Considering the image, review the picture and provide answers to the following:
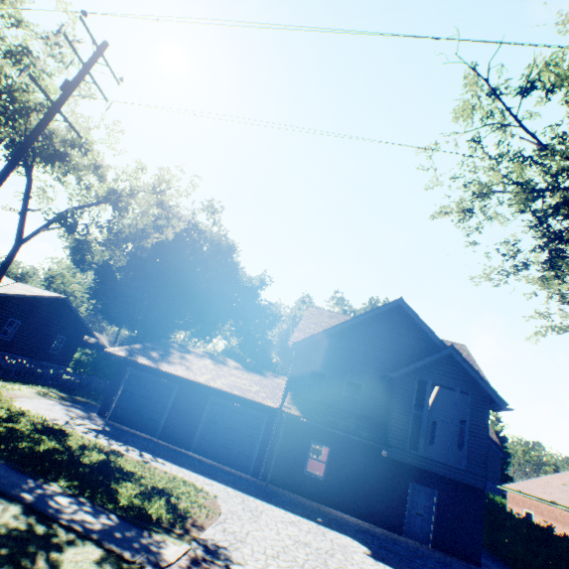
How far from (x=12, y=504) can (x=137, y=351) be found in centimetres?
1411

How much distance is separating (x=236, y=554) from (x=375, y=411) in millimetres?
10983

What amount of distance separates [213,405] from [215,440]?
177cm

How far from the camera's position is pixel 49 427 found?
40.6ft

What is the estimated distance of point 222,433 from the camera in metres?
17.1

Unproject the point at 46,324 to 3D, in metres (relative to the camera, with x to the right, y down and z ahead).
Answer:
(-20.57, 3.44, 26.53)

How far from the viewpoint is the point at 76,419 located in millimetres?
15257

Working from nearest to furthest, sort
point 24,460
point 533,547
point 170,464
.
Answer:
1. point 24,460
2. point 170,464
3. point 533,547

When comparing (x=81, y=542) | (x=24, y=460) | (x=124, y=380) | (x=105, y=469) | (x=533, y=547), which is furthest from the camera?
(x=124, y=380)

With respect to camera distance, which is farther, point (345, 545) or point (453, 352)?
point (453, 352)

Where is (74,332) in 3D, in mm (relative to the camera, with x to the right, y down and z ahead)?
(-20188, 4603, 29724)

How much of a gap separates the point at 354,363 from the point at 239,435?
7306 millimetres

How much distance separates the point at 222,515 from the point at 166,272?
3952cm

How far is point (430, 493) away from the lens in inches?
602

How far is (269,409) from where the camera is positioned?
1728cm

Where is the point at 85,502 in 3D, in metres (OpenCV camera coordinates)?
(-4.61, 5.06, 7.17)

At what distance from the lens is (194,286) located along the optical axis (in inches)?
1751

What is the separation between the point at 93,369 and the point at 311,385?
29.0 meters

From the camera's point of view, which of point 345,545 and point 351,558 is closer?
point 351,558

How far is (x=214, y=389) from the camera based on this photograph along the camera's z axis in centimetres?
1796

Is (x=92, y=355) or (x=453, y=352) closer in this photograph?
(x=453, y=352)

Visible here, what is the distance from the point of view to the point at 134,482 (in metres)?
9.58

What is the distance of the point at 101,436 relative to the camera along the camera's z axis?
13.8 meters
